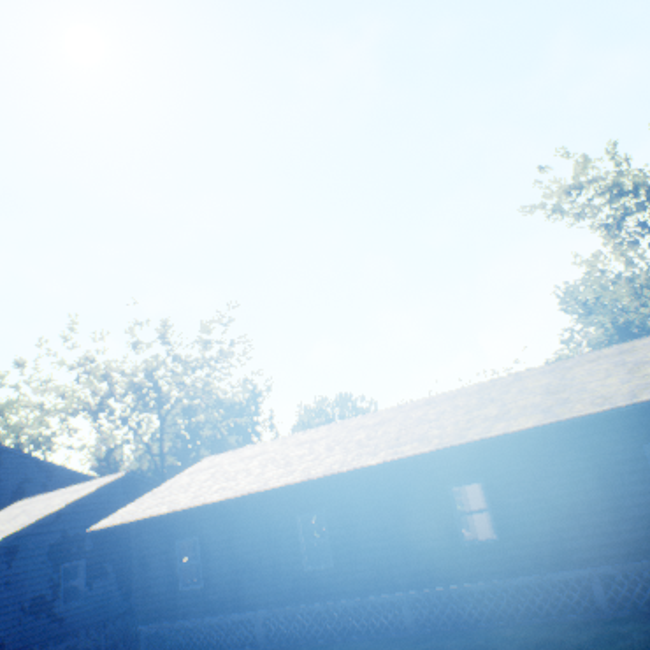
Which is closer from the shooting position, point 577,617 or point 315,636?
point 577,617

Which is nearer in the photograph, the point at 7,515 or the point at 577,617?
the point at 577,617

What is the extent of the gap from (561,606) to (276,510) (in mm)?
8520

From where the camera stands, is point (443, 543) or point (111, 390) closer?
point (443, 543)

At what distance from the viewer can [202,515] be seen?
19426 millimetres

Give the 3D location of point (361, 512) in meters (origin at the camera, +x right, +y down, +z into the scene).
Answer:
(1.10, 5.45, 16.54)

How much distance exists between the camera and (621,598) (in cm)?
1437

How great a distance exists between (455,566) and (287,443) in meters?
9.21

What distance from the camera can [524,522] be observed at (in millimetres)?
14220

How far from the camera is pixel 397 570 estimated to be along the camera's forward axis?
15691mm

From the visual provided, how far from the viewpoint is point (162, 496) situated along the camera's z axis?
2123cm

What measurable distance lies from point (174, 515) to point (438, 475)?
9.78 m

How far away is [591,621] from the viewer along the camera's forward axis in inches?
513

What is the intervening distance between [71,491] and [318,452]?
12920 mm

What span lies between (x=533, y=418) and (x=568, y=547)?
10.5ft

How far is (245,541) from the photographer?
60.4 ft

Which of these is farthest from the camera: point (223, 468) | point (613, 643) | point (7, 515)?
point (7, 515)

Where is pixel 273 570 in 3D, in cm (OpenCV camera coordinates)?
(-154, 755, 1770)

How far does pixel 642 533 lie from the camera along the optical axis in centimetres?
1288

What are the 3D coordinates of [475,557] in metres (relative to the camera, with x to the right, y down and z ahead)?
(3.95, 6.07, 14.70)

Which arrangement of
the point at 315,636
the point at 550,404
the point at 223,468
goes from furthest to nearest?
1. the point at 223,468
2. the point at 315,636
3. the point at 550,404

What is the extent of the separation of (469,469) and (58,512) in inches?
619

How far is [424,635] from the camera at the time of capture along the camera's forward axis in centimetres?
1507
